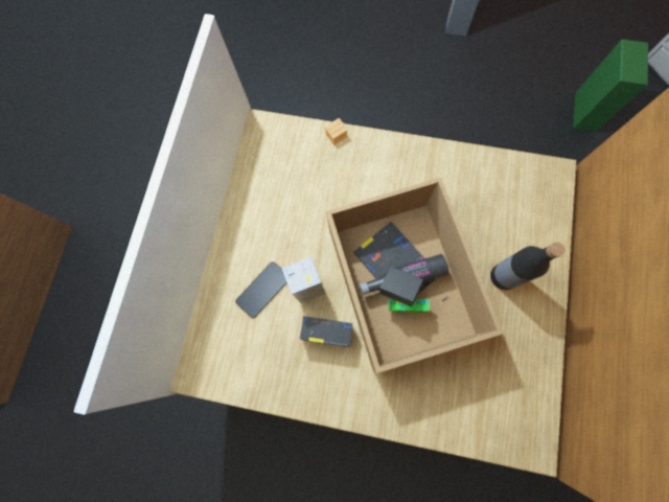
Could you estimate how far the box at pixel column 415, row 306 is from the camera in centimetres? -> About 102.6 centimetres.
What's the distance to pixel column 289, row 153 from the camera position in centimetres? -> About 124.3 centimetres.
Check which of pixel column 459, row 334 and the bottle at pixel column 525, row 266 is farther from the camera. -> Pixel column 459, row 334.
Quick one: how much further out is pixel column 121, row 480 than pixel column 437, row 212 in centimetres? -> About 50.6 centimetres.
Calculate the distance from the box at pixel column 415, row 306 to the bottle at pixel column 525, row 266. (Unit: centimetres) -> About 27.0 centimetres.
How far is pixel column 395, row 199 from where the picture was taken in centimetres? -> About 104.9 centimetres.
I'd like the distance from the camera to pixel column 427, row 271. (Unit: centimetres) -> About 105.8 centimetres.
